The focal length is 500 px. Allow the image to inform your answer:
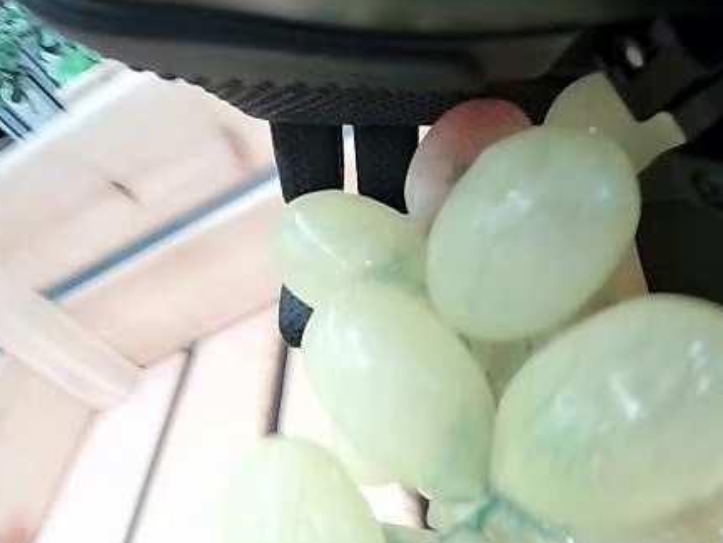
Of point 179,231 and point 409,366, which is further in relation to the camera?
point 179,231

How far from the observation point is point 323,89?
0.238ft

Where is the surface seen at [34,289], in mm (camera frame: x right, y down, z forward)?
(-175, 10, 295)

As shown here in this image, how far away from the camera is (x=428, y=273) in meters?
0.070

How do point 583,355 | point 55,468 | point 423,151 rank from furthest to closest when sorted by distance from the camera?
point 55,468 → point 423,151 → point 583,355

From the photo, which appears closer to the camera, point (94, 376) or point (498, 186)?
point (498, 186)

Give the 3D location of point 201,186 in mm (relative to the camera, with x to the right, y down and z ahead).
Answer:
(-82, -44, 276)

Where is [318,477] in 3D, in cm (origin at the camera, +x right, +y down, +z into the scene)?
(-0.6, 2.7, 6.7)

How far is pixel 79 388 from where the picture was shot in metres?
0.289

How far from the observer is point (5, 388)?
0.269 m

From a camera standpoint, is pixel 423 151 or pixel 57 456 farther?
pixel 57 456

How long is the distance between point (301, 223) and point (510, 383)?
0.039 m

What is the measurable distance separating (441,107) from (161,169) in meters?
0.228

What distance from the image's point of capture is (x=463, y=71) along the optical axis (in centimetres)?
6.1

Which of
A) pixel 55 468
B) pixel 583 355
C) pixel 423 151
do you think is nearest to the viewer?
pixel 583 355

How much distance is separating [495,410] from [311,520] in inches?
1.09

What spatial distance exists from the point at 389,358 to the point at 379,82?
0.035 meters

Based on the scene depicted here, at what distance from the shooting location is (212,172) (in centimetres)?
27.1

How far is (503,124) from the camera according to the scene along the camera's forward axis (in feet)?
0.241

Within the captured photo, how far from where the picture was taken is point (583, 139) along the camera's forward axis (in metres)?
0.057

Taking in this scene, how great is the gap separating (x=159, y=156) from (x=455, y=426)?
24.4 centimetres

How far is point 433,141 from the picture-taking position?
0.080 metres
